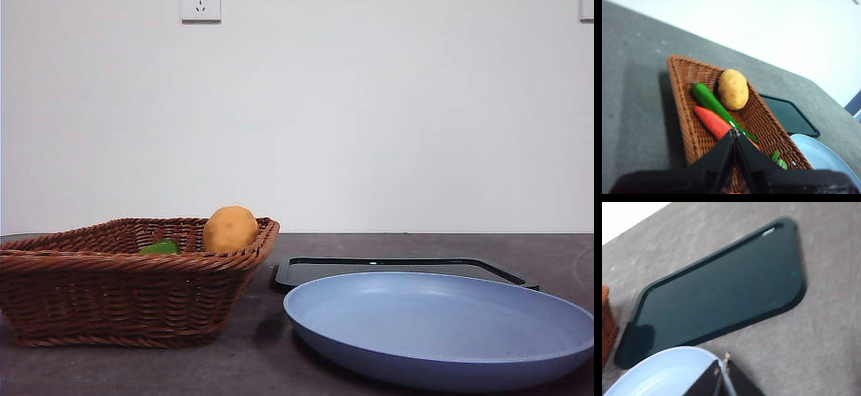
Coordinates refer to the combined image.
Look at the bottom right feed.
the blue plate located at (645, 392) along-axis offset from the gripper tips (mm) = 174
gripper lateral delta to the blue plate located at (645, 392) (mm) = 84 to the left
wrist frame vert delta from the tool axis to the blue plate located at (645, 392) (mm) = 133 down
